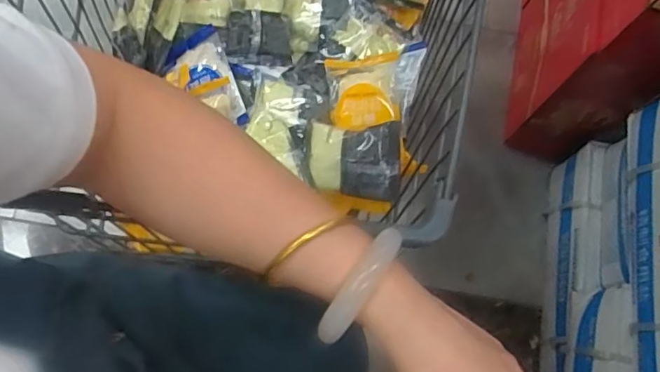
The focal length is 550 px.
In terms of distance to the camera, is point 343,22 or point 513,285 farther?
point 513,285

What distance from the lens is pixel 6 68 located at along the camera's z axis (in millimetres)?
232

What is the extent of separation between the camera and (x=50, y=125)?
0.25 metres

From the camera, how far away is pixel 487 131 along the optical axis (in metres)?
1.15

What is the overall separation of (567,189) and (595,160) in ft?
0.24

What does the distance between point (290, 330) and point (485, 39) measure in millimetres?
884

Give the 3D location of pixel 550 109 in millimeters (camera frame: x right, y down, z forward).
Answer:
(393, -135, 976)

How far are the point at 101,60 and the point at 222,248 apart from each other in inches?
4.76

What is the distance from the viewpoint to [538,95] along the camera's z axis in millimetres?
981

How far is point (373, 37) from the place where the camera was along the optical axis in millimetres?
568

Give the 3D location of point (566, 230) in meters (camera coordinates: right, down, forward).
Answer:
(0.424, 0.080, 0.982)

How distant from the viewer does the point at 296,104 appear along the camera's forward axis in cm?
55.2

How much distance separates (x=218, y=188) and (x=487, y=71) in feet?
3.22

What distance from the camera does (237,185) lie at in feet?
0.95

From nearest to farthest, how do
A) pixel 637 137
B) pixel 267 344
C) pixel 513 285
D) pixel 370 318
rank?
pixel 370 318 < pixel 267 344 < pixel 637 137 < pixel 513 285

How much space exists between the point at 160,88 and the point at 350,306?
6.16 inches

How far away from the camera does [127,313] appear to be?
1.444ft

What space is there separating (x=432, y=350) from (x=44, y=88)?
22.3cm

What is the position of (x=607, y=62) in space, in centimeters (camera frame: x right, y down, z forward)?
(40.7, -18.0, 80.2)

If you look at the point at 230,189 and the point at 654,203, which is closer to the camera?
the point at 230,189

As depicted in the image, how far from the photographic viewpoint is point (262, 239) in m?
0.29

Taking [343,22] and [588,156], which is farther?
[588,156]

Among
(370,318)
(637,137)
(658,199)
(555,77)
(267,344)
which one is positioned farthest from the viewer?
(555,77)
